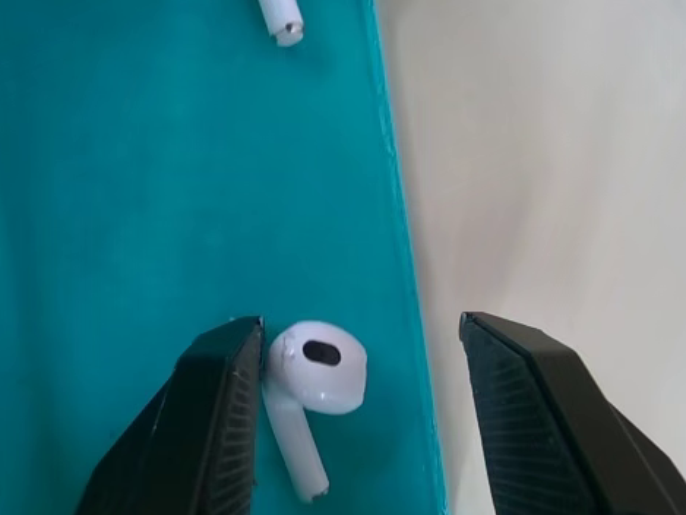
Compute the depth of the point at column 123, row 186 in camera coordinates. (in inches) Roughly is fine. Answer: 4 inches
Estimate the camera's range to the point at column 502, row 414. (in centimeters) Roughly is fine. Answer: 8 centimeters
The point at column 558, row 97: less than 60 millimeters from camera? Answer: No
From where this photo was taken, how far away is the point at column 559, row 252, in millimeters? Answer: 130 millimeters
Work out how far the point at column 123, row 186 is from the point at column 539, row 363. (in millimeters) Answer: 83 millimeters
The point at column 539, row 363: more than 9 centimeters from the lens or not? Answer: No
